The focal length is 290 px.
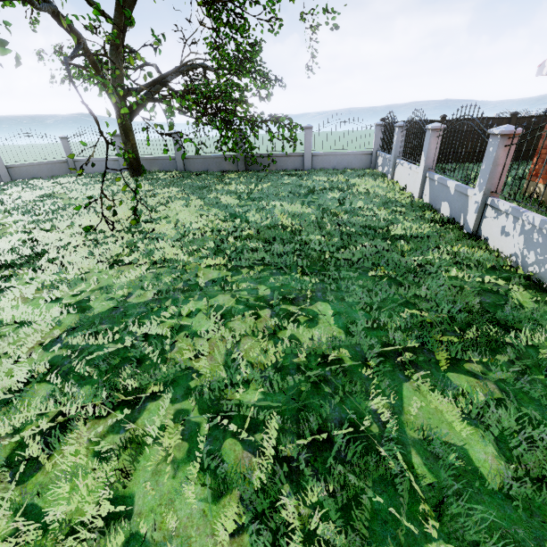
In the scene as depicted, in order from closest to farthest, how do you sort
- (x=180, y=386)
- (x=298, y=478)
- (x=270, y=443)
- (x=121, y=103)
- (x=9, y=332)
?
(x=298, y=478) → (x=270, y=443) → (x=180, y=386) → (x=9, y=332) → (x=121, y=103)

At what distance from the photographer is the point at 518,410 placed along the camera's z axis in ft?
9.61

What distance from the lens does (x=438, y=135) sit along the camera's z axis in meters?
8.73

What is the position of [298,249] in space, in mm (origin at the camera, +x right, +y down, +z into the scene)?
(580, -563, 6645)

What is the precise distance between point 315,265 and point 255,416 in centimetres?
353

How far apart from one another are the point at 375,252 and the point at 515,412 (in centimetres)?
369

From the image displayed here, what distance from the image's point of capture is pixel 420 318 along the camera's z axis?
4.24 meters

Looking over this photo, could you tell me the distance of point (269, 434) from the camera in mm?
2724

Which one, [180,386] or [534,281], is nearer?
[180,386]

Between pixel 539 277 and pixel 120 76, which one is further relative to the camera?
pixel 120 76

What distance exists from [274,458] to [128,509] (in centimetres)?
122

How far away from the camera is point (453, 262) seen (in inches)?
221

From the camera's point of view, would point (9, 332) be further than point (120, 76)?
No

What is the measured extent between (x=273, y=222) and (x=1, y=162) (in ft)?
59.8

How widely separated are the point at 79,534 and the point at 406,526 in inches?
95.5

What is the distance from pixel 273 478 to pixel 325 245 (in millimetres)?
4773

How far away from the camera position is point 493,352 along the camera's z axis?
363cm

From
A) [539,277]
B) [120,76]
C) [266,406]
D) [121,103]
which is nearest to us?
[266,406]

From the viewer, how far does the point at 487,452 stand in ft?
8.56

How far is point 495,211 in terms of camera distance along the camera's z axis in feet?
19.8

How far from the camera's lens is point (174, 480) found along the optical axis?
249 centimetres

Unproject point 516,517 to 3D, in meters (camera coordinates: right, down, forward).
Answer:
(1.84, 1.85, 2.21)

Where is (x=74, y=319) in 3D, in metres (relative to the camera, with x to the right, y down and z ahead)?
(-3.19, 0.73, 4.55)
